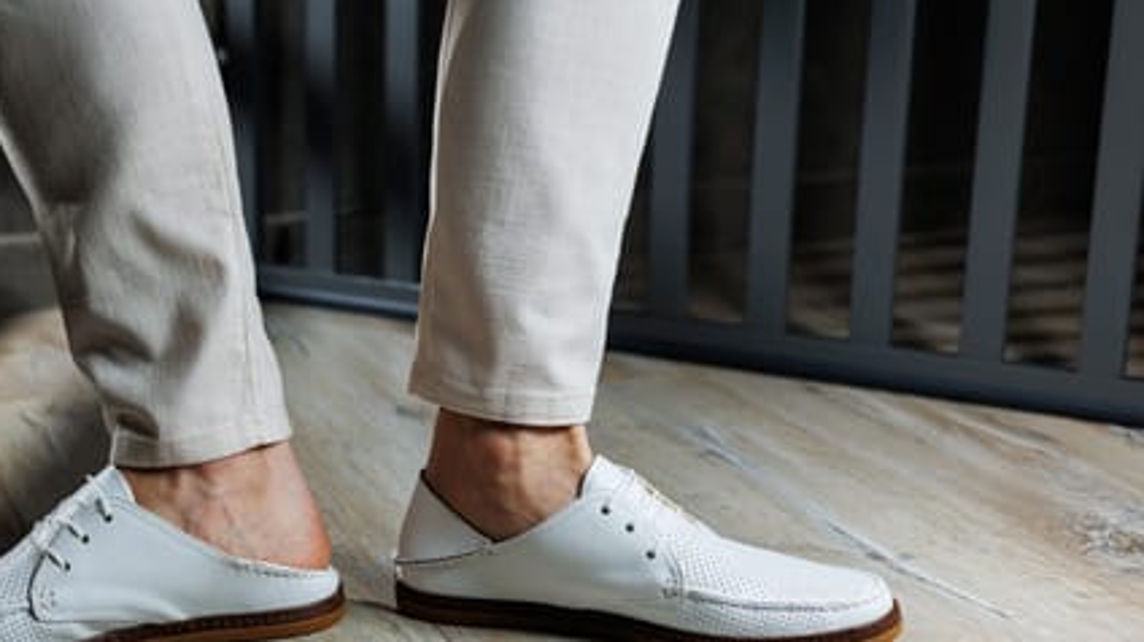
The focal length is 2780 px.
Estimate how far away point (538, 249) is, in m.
1.515
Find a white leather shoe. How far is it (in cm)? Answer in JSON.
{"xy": [76, 602], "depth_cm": 155.0}
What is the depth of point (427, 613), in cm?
162.0
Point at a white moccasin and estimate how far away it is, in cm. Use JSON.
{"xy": [640, 581], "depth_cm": 156.3}
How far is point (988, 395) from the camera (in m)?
2.083
